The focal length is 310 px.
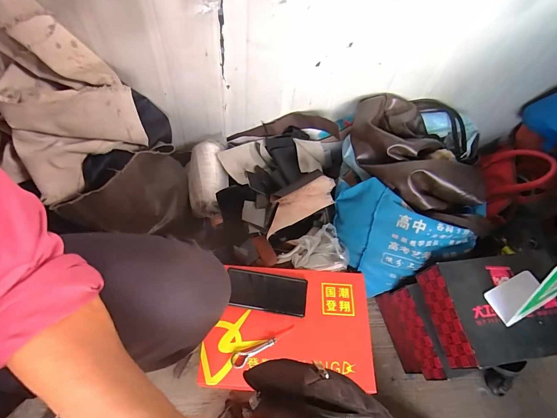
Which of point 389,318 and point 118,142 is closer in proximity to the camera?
point 118,142

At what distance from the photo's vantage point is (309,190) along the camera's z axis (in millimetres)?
612

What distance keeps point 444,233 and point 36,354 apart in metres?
0.58

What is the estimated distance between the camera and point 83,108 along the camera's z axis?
47.0 cm

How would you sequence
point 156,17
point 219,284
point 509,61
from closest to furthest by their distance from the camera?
point 219,284 < point 156,17 < point 509,61

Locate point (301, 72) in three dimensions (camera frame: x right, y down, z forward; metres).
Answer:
(0.042, -0.257, 0.598)

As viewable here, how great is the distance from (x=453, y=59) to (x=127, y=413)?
2.319 feet

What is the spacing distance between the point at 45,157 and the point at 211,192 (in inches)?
10.92

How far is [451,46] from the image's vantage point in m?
0.57

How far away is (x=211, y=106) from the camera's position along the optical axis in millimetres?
655

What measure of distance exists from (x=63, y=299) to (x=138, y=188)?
0.28 m

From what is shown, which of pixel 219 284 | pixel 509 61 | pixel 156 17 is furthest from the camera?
pixel 509 61

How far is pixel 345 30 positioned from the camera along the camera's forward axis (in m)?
0.53

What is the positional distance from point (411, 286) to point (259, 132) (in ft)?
1.46

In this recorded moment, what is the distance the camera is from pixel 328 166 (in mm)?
797

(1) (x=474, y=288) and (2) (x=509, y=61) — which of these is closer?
(1) (x=474, y=288)

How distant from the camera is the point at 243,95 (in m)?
0.64

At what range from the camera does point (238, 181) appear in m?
0.66

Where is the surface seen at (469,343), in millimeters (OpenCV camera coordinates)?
(293, 207, 489)

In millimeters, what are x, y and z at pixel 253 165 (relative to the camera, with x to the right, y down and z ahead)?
(-60, -99, 716)

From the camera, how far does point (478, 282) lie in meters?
0.53

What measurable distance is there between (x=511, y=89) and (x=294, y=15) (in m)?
0.47

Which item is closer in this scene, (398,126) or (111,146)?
(111,146)
